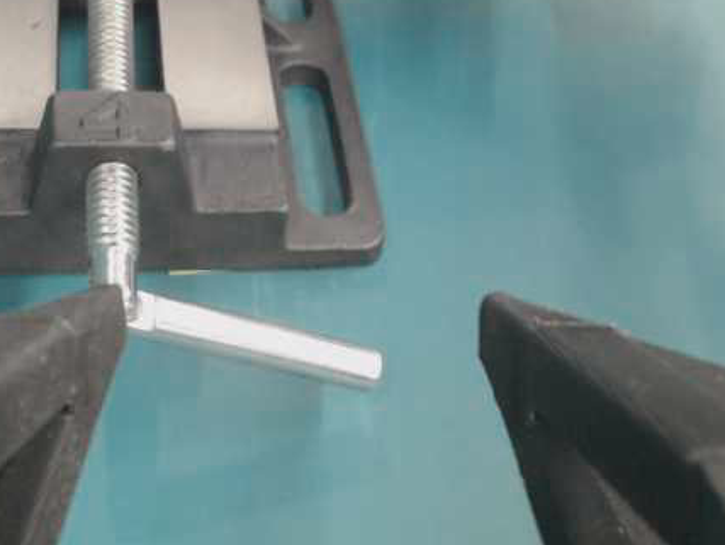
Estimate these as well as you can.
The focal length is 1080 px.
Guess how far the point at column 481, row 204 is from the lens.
0.359 meters
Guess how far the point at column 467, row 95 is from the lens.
0.393 meters
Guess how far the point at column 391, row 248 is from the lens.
0.340 meters
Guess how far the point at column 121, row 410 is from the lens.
0.287 meters
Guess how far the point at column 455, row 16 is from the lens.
0.422 meters
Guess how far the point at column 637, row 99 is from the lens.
0.408 meters
